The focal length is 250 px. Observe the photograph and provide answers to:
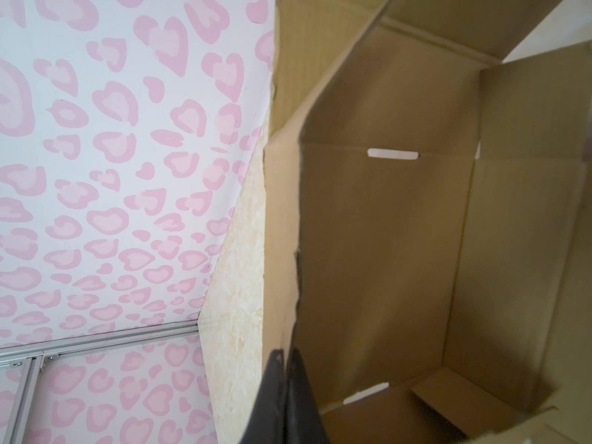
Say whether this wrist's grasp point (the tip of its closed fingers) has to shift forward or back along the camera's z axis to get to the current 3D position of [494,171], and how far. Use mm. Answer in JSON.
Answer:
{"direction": "forward", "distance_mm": 74}

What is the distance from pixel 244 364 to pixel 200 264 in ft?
0.95

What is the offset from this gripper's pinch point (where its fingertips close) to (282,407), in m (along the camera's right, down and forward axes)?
(0.001, -0.004, -0.027)

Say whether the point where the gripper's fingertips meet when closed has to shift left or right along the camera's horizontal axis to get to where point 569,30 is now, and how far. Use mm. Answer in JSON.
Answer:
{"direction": "right", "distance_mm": 164}

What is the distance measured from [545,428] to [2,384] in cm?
94.8

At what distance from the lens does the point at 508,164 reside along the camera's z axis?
163 mm

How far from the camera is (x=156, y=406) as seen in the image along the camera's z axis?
64.7 centimetres

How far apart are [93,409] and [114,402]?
43 mm

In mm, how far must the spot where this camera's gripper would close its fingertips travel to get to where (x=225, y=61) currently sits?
454

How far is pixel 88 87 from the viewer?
0.36 m

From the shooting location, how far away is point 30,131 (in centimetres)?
35.7

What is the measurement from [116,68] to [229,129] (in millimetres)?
192

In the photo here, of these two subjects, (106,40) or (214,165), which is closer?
(106,40)

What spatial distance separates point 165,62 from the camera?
379mm

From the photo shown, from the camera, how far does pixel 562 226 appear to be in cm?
14.6

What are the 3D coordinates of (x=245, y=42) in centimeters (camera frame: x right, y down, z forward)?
(-8.5, -27.7, 40.8)

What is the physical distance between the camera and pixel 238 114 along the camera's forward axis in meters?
0.47

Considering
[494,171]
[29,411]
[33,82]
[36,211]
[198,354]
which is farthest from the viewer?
[198,354]

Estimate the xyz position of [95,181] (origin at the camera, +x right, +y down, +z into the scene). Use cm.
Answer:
(-37.1, -6.9, 43.7)

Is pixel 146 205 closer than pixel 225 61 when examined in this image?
No

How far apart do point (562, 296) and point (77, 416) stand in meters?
0.89

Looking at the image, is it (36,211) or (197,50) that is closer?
(197,50)

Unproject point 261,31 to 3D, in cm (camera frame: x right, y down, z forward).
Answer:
(-5.8, -29.4, 40.9)

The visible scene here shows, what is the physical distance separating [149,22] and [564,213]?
485mm

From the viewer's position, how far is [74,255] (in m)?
0.50

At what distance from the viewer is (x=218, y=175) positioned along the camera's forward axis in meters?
0.54

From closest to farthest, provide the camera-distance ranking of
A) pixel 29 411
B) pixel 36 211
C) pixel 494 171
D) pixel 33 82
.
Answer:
pixel 494 171, pixel 33 82, pixel 36 211, pixel 29 411
